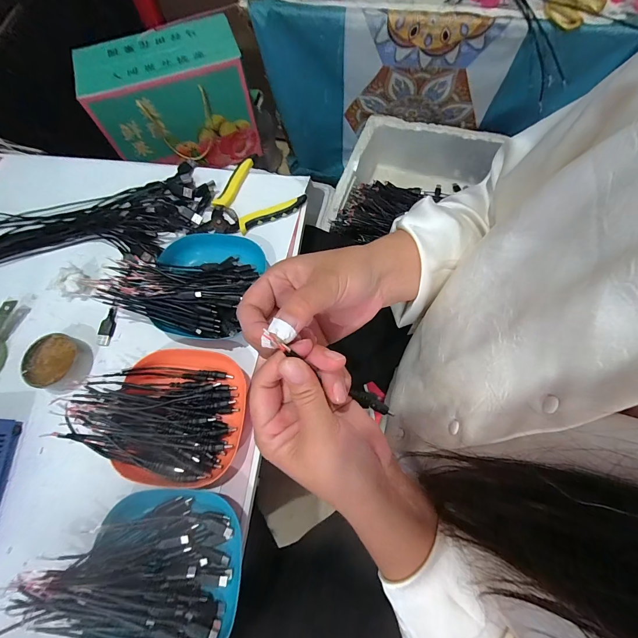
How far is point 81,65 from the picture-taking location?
63.0cm

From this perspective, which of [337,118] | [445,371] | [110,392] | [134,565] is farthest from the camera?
[337,118]

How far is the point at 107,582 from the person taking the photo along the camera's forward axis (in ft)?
0.952

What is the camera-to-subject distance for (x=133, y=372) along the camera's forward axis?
0.361 meters

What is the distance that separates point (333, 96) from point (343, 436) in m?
0.794

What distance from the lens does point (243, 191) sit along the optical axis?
465mm

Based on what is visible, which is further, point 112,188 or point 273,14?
point 273,14

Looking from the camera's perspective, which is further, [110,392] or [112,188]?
[112,188]

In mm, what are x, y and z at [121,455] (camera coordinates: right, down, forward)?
(-200, 138, 330)

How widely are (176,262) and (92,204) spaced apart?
0.186 m

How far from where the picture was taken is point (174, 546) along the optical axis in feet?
1.025

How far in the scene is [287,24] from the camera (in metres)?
0.599

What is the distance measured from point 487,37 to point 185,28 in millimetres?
591

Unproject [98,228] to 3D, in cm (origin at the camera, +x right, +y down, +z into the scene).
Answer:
(-29.8, -12.2, 43.9)

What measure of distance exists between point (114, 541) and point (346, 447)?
265mm

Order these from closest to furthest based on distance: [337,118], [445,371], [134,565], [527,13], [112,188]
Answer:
[445,371]
[134,565]
[112,188]
[527,13]
[337,118]

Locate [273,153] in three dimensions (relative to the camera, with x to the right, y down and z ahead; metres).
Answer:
(-0.154, -0.558, 1.096)

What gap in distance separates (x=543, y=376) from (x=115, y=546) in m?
0.389

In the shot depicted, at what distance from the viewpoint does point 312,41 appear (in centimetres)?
62.9

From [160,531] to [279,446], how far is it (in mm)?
206

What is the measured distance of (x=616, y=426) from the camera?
16.6 cm

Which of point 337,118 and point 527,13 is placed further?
point 337,118

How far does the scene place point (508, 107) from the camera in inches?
27.12
